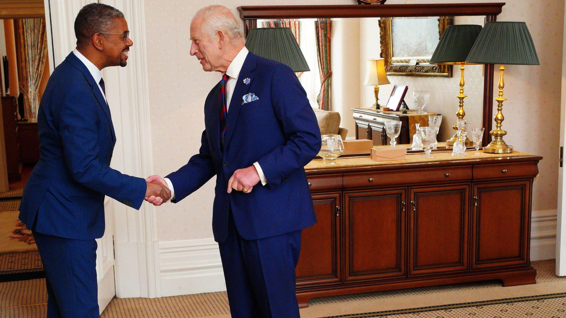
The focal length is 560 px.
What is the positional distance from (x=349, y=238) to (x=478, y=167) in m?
0.99

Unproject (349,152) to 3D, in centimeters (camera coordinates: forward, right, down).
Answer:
(395, 47, -5)

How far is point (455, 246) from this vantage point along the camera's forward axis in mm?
3825

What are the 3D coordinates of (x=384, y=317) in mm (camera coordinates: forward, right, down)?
(3461, 626, 979)

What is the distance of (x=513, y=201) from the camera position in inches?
152

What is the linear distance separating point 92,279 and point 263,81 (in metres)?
1.08

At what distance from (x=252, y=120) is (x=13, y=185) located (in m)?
6.79

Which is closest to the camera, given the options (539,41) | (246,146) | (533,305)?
(246,146)

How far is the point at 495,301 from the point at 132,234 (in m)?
2.49

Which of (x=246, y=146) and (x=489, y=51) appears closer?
(x=246, y=146)

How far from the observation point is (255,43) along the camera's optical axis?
3515mm

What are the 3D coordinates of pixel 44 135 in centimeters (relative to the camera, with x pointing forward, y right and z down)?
(221, -93, -9)

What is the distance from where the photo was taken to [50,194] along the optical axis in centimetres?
221

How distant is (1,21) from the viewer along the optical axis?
10047 mm

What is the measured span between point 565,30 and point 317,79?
1742mm

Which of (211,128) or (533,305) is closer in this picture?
(211,128)

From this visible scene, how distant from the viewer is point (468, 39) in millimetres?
4064

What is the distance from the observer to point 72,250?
2.24m

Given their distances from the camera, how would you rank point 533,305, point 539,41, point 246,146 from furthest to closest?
point 539,41, point 533,305, point 246,146

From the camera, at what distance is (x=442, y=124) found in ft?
13.6

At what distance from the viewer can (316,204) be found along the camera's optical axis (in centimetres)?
361

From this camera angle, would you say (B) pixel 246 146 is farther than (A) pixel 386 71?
No

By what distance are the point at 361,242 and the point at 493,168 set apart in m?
1.03
